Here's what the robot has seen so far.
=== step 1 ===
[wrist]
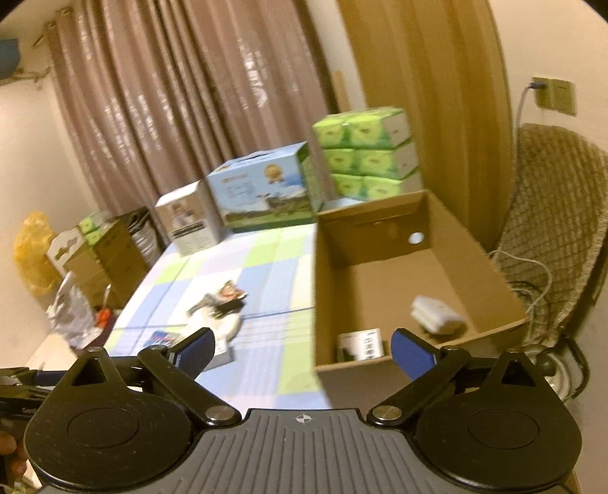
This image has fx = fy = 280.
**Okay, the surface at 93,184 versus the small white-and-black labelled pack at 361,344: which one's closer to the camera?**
the small white-and-black labelled pack at 361,344

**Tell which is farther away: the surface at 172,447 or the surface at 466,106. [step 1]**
the surface at 466,106

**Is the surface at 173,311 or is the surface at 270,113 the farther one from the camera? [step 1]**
the surface at 270,113

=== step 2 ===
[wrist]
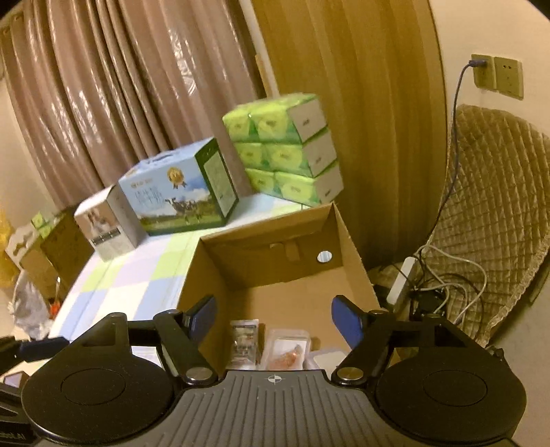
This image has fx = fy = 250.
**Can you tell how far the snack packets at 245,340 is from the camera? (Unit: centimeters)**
35.2 cm

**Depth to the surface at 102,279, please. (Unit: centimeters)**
63.6 cm

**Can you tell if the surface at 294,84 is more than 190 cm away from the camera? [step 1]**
nope

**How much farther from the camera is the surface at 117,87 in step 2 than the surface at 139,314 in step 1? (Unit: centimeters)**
48.9 cm

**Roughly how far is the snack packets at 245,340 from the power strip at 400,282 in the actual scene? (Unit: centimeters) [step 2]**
49.8 cm

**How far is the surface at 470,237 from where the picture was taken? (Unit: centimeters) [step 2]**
56.4 cm

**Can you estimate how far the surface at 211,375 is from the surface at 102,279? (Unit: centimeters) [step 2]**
76.4 cm

